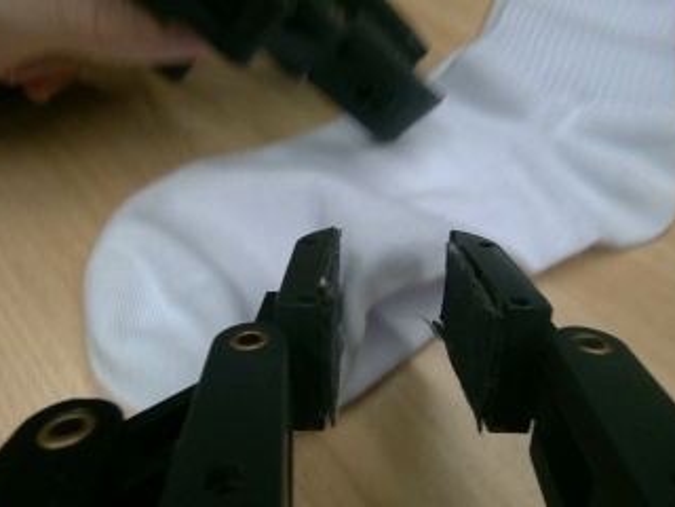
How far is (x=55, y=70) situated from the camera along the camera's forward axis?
0.523 feet

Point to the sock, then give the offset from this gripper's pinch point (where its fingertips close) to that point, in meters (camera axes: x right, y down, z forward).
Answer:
(247, 233), offset (-0.038, -0.012, 0.015)

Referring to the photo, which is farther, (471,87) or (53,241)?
(471,87)

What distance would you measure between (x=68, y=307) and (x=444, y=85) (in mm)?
151

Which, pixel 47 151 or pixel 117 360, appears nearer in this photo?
pixel 117 360

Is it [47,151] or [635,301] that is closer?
[635,301]

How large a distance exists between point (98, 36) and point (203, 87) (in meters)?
0.061

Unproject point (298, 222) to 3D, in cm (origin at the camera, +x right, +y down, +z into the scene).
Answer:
(-1.1, -0.8, 12.8)

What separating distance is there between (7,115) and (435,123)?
0.534 ft

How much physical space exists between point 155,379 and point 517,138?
140 millimetres

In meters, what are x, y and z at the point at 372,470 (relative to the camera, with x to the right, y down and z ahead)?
(0.009, 0.053, 0.112)

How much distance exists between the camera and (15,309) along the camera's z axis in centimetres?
13.6

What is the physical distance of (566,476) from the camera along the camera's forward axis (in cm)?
6.2

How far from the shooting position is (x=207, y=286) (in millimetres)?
111

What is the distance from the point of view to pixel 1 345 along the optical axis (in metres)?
0.130

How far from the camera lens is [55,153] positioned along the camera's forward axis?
0.169 metres

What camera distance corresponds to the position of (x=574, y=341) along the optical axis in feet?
0.223

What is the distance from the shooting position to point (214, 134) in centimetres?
17.4
